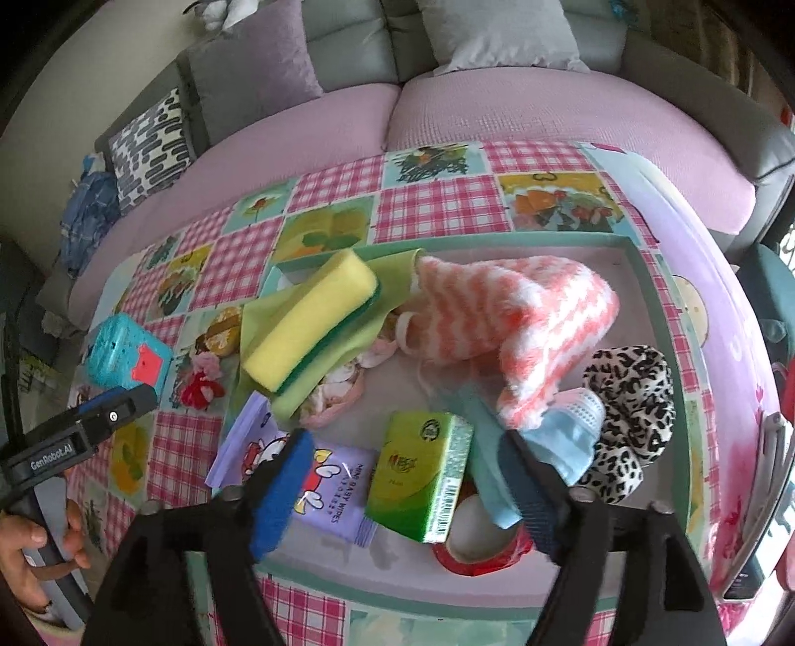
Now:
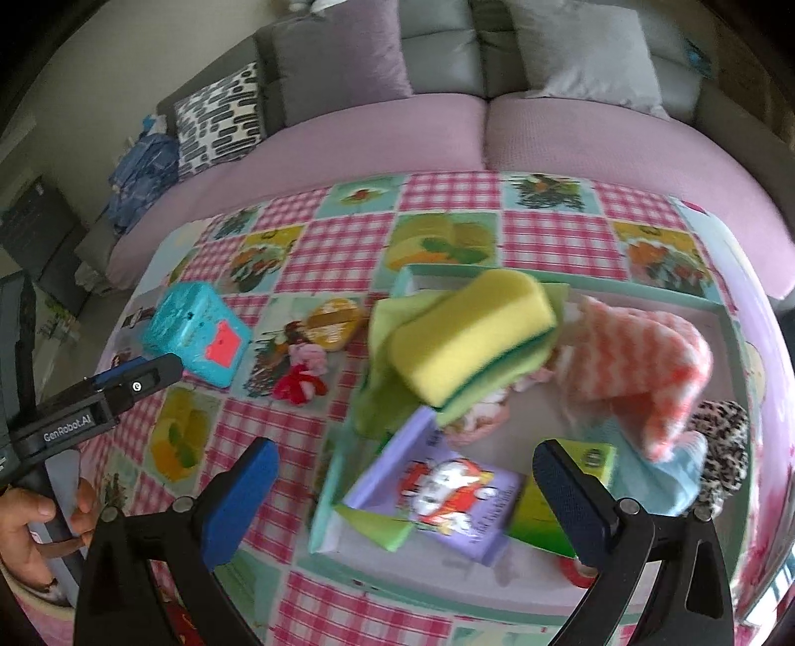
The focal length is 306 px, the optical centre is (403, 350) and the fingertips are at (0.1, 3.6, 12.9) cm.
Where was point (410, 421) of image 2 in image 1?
[246, 406]
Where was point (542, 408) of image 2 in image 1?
[399, 381]
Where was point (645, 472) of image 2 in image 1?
[506, 442]
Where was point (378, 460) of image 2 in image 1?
[224, 444]
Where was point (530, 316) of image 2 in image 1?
[345, 290]
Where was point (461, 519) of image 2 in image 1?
[313, 497]
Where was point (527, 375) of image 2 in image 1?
[368, 350]
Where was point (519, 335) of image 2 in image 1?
[338, 311]
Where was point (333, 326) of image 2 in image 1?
[223, 332]
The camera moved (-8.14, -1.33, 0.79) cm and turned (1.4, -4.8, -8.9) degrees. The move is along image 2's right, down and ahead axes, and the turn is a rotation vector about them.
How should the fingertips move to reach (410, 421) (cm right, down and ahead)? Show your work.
In image 1: (246, 406)
Lens distortion: too large to triangulate
Estimated depth ≈ 14.9 cm
Right of the camera = (x − centre x) × depth / focal length = (410 − 403) × 14.9 / 306 = 0.3 cm
Down from the camera = (y − centre y) × depth / focal length = (421 − 350) × 14.9 / 306 = 3.5 cm
Offset = (right, down, depth) − fingertips = (0.3, 3.5, 14.9) − (0.1, 3.6, 12.9) = (0.2, -0.1, 2.0) cm
Between the fingers? no
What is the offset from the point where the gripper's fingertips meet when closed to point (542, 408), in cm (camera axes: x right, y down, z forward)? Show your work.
In image 1: (399, 381)
Lens distortion: too large to triangulate
Estimated depth ≈ 18.6 cm
Right of the camera ≈ 9.3 cm
Down from the camera ≈ 3.9 cm
Offset = (right, down, depth) − fingertips = (9.3, 3.9, 18.6) − (0.1, 3.6, 12.9) = (9.2, 0.3, 5.7) cm
Between the fingers? no
